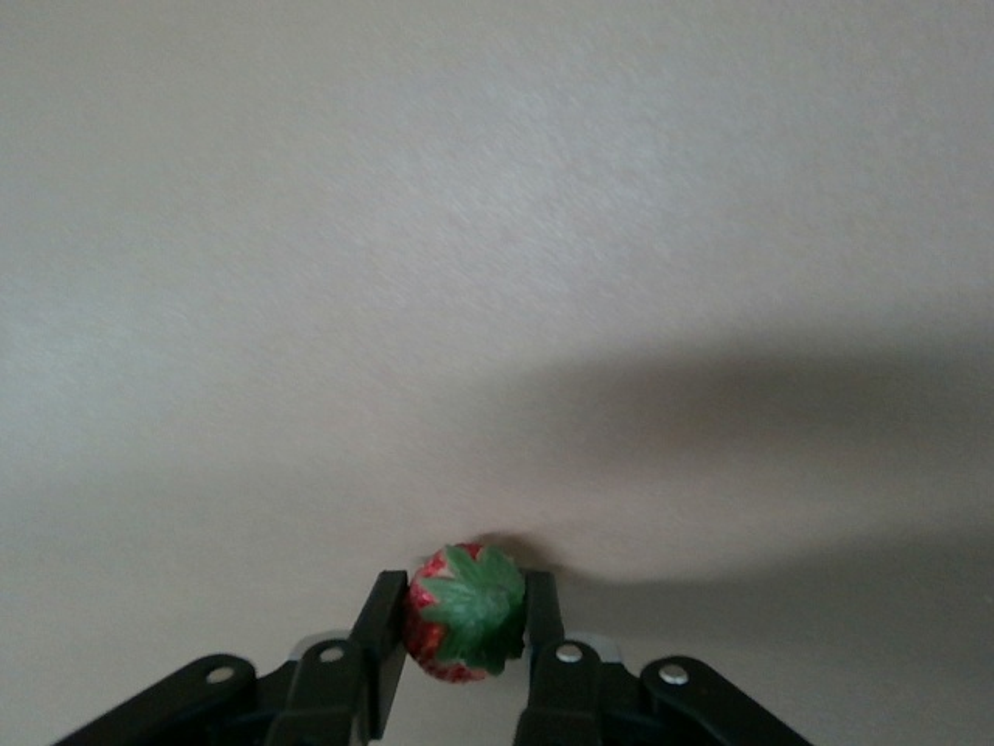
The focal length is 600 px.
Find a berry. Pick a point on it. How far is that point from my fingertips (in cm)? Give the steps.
Where the fingertips would meet: pixel (464, 607), depth: about 16.4 cm
Berry: pixel (462, 614), depth: about 13.8 cm
Ahead = object depth - fingertip depth = 13.8 - 16.4 = -2.6 cm
Right of the fingertips: about 0.1 cm
Down from the fingertips: about -0.8 cm
Straight-line distance = sqrt(ahead^2 + right^2 + down^2) = sqrt((-2.6)^2 + 0.1^2 + (-0.8)^2) = 2.7 cm
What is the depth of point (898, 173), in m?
0.125
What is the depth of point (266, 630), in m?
0.185
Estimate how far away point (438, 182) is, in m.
0.152
